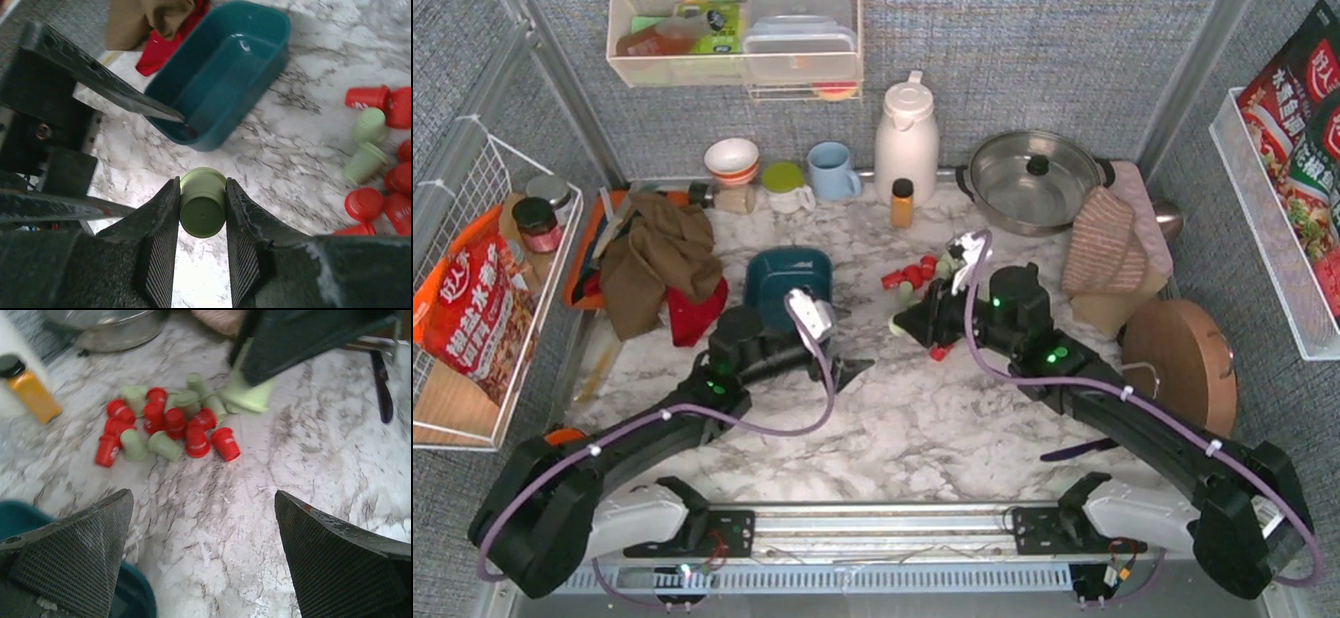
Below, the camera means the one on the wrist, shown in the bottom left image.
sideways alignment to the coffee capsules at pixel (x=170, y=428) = 4.5 centimeters left.
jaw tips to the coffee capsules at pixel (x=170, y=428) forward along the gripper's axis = 19.9 centimeters.
